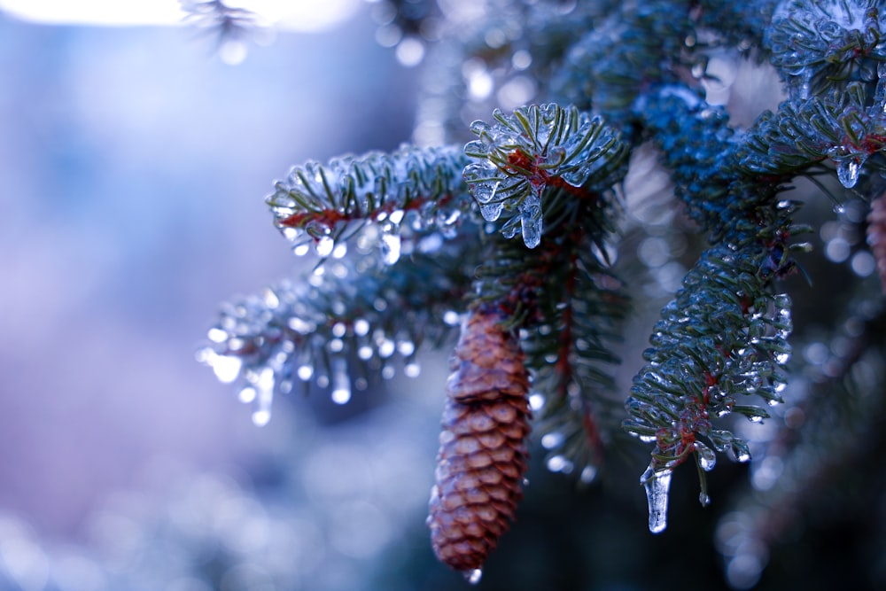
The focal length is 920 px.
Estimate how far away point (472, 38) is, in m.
0.500
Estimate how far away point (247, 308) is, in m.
0.393
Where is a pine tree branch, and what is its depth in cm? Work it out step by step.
Position in the image: (342, 323)
Opposite edges: (212, 366), (477, 262)
Span in pixels = √((477 − 212)² + (366 − 262)²) = 285 px
Physical span ≈ 12.4 cm
Distance = focal length × physical span ÷ span in pixels = 920 × 12.4 ÷ 285 = 40.0 cm
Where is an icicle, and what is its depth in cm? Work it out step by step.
Position in the image: (656, 496)
Opposite edges: (650, 463), (658, 532)
Span in pixels = √((658 − 650)² + (532 − 463)²) = 69 px
Physical span ≈ 2.4 cm
Distance = focal length × physical span ÷ span in pixels = 920 × 2.4 ÷ 69 = 32.0 cm
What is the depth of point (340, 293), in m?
0.395
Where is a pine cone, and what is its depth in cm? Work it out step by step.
Position in the image: (480, 444)
Opposite edges: (464, 571), (496, 313)
Span in pixels = √((496 − 464)² + (571 − 313)²) = 260 px
Physical span ≈ 9.7 cm
Distance = focal length × physical span ÷ span in pixels = 920 × 9.7 ÷ 260 = 34.3 cm
